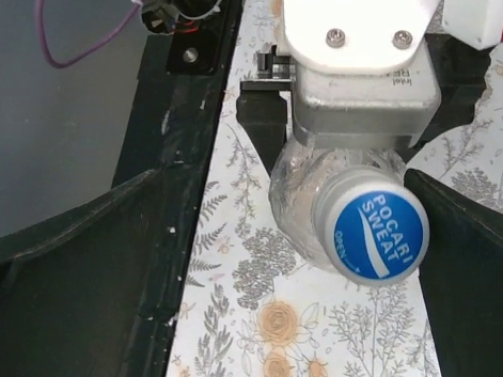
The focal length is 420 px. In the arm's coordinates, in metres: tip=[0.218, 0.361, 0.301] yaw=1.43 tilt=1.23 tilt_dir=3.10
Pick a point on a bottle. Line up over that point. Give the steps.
Bottle: pixel (344, 209)
Spot straight below the gripper: (291, 186)
Offset right in the image ≈ 0.025 m
Offset up in the image ≈ -0.015 m
Image right, in the arm's axes = (cos(yaw), sin(yaw)) = (cos(1.43), sin(1.43)) = (0.140, 0.990)
Image up, in the arm's axes = (-sin(yaw), cos(yaw)) = (-0.990, 0.140)
Move = offset right × image right + offset up × image up = 0.025 × (0.140, 0.990) + (-0.015) × (-0.990, 0.140) = (0.018, 0.023) m
Goal = tip + move = (0.218, 0.361) + (0.018, 0.023) = (0.236, 0.384) m
Distance to move = √(0.018² + 0.023²) = 0.029 m
Lined up before moving (within 0.02 m)? 0.029 ≥ 0.02, so no
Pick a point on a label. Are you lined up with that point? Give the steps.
Label: pixel (379, 229)
Spot straight below the gripper: (291, 186)
Offset right in the image ≈ 0.034 m
Offset up in the image ≈ -0.020 m
Image right, in the arm's axes = (cos(yaw), sin(yaw)) = (cos(1.43), sin(1.43)) = (0.140, 0.990)
Image up, in the arm's axes = (-sin(yaw), cos(yaw)) = (-0.990, 0.140)
Move = offset right × image right + offset up × image up = 0.034 × (0.140, 0.990) + (-0.020) × (-0.990, 0.140) = (0.025, 0.031) m
Goal = tip + move = (0.218, 0.361) + (0.025, 0.031) = (0.243, 0.392) m
Distance to move = √(0.025² + 0.031²) = 0.040 m
Lined up (within 0.02 m)? 0.040 ≥ 0.02, so no
